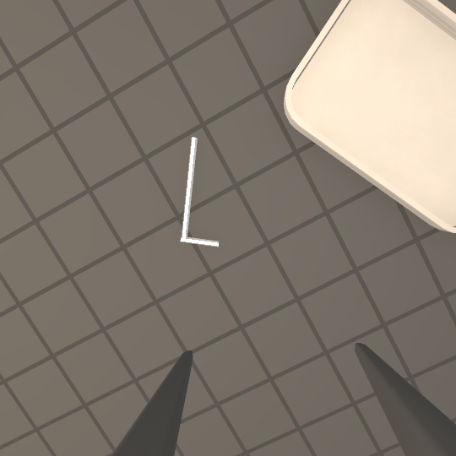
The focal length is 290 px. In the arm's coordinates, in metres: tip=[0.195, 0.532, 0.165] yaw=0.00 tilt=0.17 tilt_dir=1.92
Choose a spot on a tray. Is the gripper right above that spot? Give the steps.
Tray: pixel (422, 109)
Where the gripper would land: (267, 271)
Error right in the image ≈ 0.111 m
Error up in the image ≈ 0.114 m
Image right, in the arm's axes = (cos(yaw), sin(yaw)) = (cos(0.00), sin(0.00)) = (1.000, 0.000)
Image up, in the arm's axes = (-sin(yaw), cos(yaw)) = (0.000, 1.000)
Move = error right · image right + error up · image up = 0.111 · (1.000, 0.000) + 0.114 · (0.000, 1.000) = (0.111, 0.114) m
Target = tip + move = (0.195, 0.532) + (0.111, 0.114) = (0.306, 0.646) m
Length of the move = √(0.111² + 0.114²) = 0.159 m
Lined up (within 0.02 m)? 0.159 ≥ 0.02, so no
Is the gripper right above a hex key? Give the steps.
Hex key: pixel (188, 201)
Where the gripper would land: (267, 271)
Error right in the image ≈ -0.057 m
Error up in the image ≈ 0.056 m
Image right, in the arm's axes = (cos(yaw), sin(yaw)) = (cos(0.00), sin(0.00)) = (1.000, 0.000)
Image up, in the arm's axes = (-sin(yaw), cos(yaw)) = (0.000, 1.000)
Move = error right · image right + error up · image up = -0.057 · (1.000, 0.000) + 0.056 · (0.000, 1.000) = (-0.057, 0.056) m
Target = tip + move = (0.195, 0.532) + (-0.057, 0.056) = (0.138, 0.588) m
Length of the move = √((-0.057)² + 0.056²) = 0.080 m
Lined up (within 0.02 m)? 0.080 ≥ 0.02, so no
